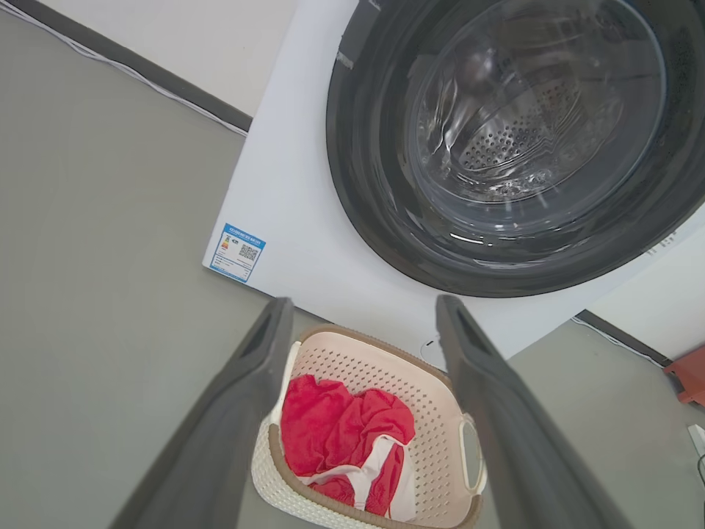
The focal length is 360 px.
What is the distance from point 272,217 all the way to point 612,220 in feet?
1.65

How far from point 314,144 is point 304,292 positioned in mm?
284

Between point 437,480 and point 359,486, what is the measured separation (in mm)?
150

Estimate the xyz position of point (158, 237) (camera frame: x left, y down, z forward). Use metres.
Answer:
(0.360, -0.050, 0.692)

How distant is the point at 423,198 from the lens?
52.2 centimetres

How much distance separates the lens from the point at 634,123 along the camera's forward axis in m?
0.44

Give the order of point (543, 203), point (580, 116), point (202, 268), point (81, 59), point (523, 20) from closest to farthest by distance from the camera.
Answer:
point (523, 20)
point (580, 116)
point (543, 203)
point (202, 268)
point (81, 59)

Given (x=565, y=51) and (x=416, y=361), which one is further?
(x=416, y=361)

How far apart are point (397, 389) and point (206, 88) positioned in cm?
98.9

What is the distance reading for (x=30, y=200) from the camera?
61.4 centimetres

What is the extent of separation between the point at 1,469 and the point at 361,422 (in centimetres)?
42.9

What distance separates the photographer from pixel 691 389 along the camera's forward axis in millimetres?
1454

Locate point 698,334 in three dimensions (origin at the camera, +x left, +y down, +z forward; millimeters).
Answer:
(-1476, 297, 1418)

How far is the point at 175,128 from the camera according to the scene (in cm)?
93.7

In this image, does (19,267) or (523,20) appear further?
(19,267)

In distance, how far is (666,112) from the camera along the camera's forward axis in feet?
1.33

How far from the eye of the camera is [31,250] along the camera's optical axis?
0.56 meters

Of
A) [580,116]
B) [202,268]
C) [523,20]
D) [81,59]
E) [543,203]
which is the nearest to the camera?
[523,20]

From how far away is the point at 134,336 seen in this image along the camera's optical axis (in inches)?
21.53

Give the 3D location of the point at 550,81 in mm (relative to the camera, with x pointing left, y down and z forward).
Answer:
(-247, -229, 445)

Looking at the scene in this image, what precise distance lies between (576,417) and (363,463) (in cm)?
79.6

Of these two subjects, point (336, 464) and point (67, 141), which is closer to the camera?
point (336, 464)

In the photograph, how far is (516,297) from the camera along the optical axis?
59.1 centimetres
